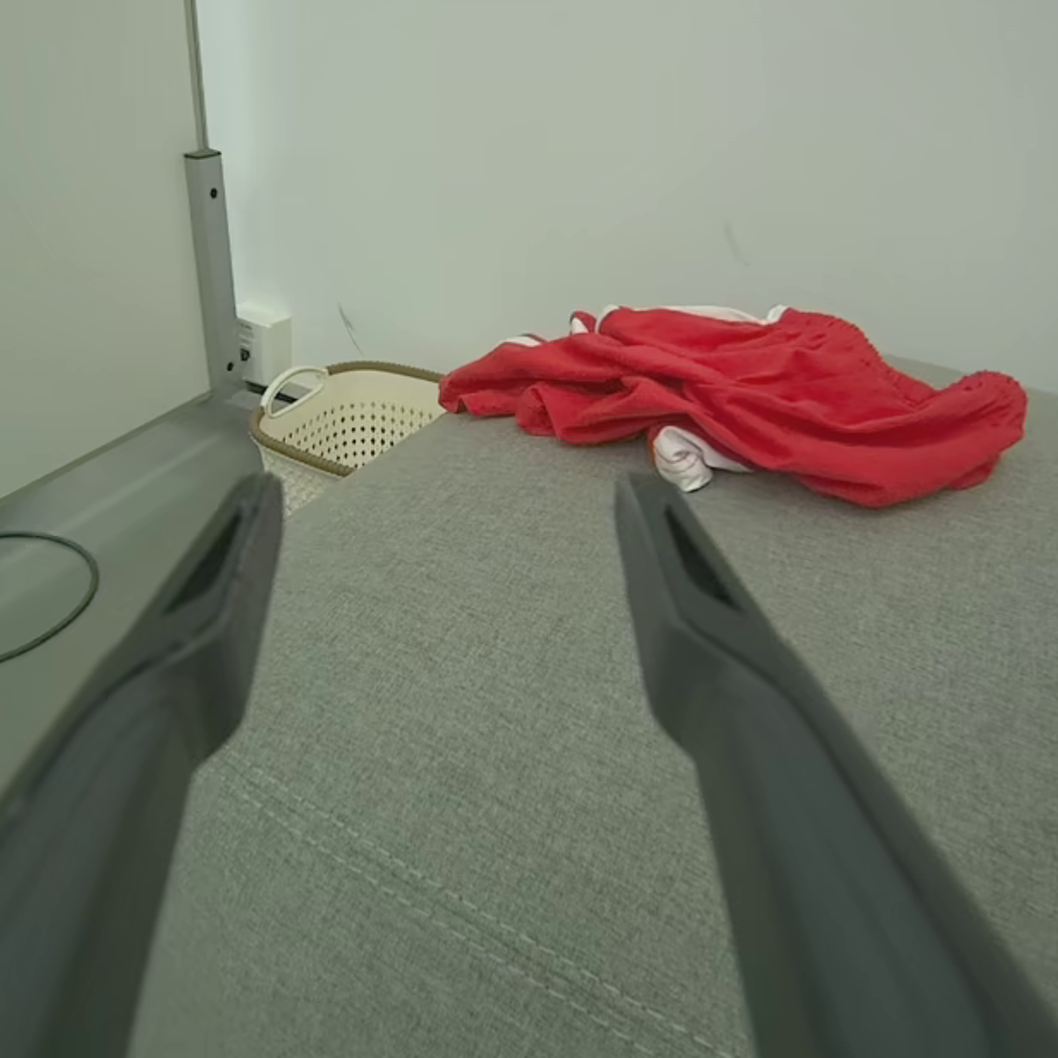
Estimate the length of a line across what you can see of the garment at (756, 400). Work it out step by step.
Actual size ≈ 28.1 cm
Endpoints: (447, 374), (1023, 424)
Apparent size = sqrt((1023 - 447)^2 + (424 - 374)^2) = 578 px
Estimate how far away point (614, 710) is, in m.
0.274
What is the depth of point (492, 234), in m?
0.864
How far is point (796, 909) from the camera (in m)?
0.059
